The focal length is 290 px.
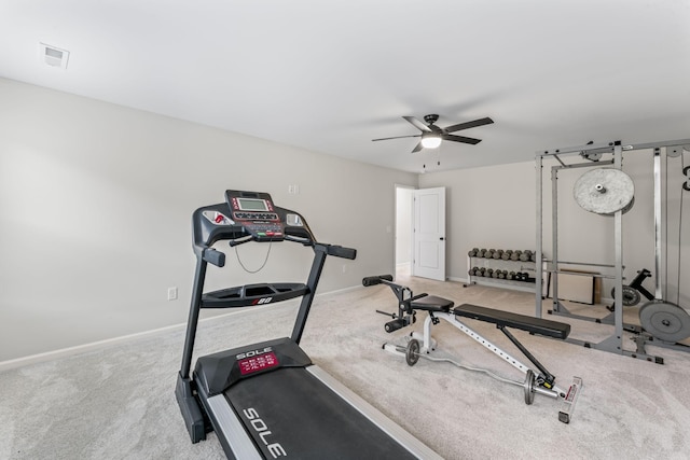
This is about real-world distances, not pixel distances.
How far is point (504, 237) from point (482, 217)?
1.83 feet

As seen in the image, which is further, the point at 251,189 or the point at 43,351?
the point at 251,189

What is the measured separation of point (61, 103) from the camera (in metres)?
2.59

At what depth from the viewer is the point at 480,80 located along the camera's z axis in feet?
7.65

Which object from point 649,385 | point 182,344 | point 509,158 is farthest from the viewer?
point 509,158

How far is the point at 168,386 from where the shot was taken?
2.16 meters

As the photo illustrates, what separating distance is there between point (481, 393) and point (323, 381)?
45.4 inches

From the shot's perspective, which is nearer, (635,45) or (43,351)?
(635,45)

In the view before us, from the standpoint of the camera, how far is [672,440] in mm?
1652

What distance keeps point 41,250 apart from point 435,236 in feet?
19.2

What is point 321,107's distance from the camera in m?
2.88

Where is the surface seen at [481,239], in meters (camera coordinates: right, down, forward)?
(2.72, 0.19, 5.78)

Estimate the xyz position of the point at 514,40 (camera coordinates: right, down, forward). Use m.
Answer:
(1.07, -1.20, 1.83)

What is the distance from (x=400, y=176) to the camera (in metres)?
6.15

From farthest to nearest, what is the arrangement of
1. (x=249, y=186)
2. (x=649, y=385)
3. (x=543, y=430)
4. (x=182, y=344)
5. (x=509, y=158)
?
(x=509, y=158) > (x=249, y=186) > (x=182, y=344) > (x=649, y=385) > (x=543, y=430)

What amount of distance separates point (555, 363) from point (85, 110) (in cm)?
485

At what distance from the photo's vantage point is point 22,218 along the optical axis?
245 cm

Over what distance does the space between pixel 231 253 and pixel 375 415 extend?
2680 millimetres

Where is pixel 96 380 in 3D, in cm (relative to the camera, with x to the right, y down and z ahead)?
(-191, 116, 222)

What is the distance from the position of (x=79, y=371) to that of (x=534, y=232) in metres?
6.22

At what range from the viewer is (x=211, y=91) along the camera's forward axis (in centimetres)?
256

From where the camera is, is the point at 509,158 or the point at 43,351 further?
the point at 509,158

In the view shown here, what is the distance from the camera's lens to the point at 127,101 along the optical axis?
2795 mm
